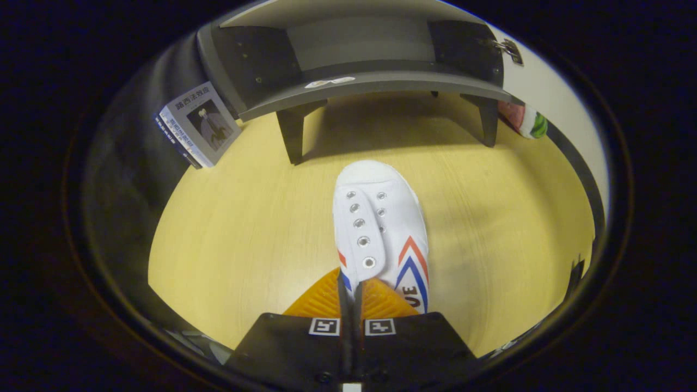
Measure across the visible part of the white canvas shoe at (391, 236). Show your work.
Real size ≈ 7.4 cm
Edge pixels: (335, 241), (426, 234)
Size in pixels = √((426 - 335)² + (241 - 234)²) = 91 px
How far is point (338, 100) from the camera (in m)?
0.373
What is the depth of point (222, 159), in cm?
33.9
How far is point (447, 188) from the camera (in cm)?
19.0
